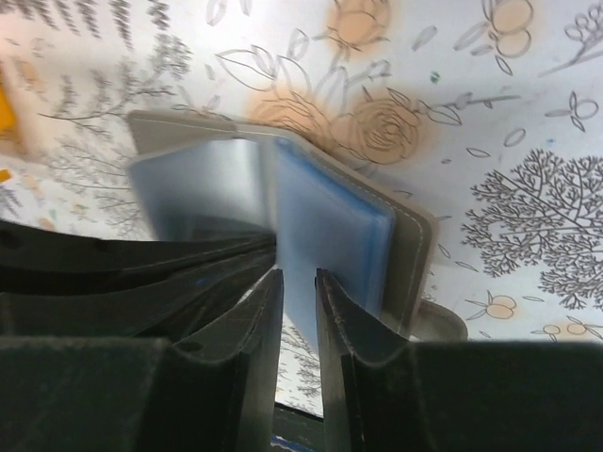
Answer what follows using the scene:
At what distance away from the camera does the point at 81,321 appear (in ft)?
0.38

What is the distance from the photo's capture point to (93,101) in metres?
0.19

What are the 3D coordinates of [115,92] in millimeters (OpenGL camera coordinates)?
(-92, 68, -181)

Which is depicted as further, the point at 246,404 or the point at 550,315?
the point at 550,315

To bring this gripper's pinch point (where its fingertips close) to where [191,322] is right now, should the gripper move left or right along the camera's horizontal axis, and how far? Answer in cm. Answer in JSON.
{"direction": "left", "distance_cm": 4.7}

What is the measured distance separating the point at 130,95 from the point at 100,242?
79 millimetres

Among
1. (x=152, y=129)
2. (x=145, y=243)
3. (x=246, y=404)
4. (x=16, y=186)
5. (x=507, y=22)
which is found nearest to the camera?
(x=246, y=404)

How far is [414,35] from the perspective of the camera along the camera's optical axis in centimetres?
11.8

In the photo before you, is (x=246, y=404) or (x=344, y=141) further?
(x=344, y=141)

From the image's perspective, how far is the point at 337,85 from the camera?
13.7 cm

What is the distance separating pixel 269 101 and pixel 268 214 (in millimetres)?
55

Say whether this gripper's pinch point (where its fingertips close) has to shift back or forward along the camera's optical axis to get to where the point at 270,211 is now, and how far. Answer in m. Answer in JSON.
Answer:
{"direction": "forward", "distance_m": 0.031}

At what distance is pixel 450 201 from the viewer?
146 millimetres

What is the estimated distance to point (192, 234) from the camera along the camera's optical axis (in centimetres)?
18.9

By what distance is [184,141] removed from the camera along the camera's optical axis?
0.582ft

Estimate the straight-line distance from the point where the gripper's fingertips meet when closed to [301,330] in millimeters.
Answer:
56

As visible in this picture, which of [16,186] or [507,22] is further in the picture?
[16,186]

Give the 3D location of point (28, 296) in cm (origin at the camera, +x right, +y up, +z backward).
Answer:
(-8.2, -2.0, -10.9)

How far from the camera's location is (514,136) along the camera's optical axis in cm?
12.3

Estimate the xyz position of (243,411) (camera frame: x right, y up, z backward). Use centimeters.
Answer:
(-1.1, -3.3, -6.6)

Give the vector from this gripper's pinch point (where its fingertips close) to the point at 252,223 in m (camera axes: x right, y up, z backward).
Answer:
(-0.023, 0.023, -0.040)

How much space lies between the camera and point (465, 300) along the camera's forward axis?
0.564 ft

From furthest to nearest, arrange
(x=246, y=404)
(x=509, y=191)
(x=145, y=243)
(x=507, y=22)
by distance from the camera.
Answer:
1. (x=145, y=243)
2. (x=509, y=191)
3. (x=507, y=22)
4. (x=246, y=404)

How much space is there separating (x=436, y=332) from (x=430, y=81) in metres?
0.11

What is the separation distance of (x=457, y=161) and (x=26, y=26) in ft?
0.69

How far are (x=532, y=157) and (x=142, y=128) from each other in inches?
6.79
